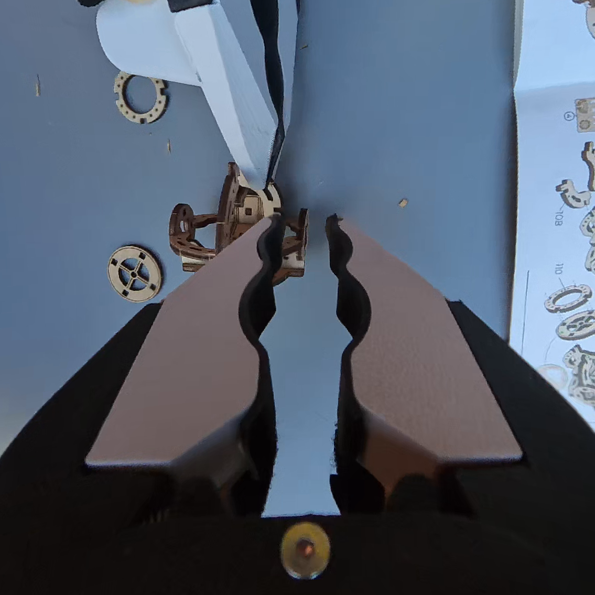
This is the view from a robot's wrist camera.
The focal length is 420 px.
farther from lens, pixel (392, 319) or pixel (562, 90) ... pixel (562, 90)
sensor-to-pixel (48, 486) distance (cm) ... 6.5
pixel (371, 86)/pixel (528, 408) closer to camera ... pixel (528, 408)
range to pixel (107, 436) (cm) ... 7.1
sensor-to-pixel (457, 122) distance (cm) ... 16.4
